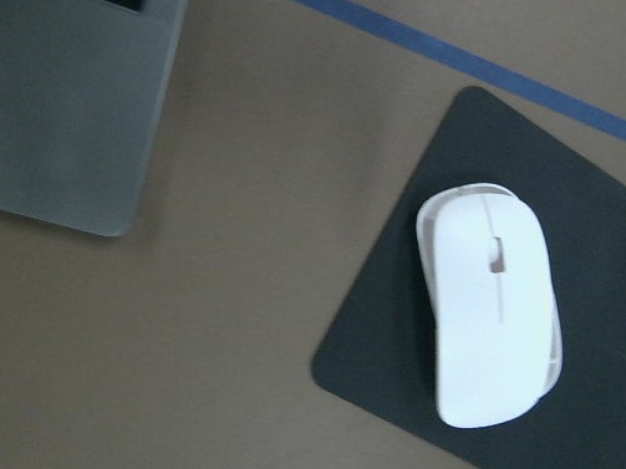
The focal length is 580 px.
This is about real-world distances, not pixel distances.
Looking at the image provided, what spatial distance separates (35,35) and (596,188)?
0.850ft

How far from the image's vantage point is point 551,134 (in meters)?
0.270

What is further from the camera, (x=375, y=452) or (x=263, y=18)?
(x=375, y=452)

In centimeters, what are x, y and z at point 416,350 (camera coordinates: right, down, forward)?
(4.9, 5.5, 27.2)

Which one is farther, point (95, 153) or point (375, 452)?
point (375, 452)

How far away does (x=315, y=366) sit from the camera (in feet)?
0.873

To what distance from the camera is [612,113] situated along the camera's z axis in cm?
27.2

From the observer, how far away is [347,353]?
26.7cm

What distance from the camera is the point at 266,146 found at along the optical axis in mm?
252

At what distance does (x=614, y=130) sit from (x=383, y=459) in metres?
0.194

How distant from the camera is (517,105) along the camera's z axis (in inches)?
10.46

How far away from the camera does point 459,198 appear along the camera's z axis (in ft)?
0.854

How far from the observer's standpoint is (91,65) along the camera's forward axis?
0.780 ft

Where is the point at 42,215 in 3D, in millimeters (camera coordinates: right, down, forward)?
(-110, -8, 242)

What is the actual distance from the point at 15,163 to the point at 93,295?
0.062 meters

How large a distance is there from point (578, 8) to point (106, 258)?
0.243 m

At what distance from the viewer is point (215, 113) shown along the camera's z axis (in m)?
0.248

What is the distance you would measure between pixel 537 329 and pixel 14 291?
0.231 m

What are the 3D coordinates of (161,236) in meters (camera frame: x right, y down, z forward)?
(-0.065, 0.001, 0.251)

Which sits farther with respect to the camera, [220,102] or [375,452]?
[375,452]

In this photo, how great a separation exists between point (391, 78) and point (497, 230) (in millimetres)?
85
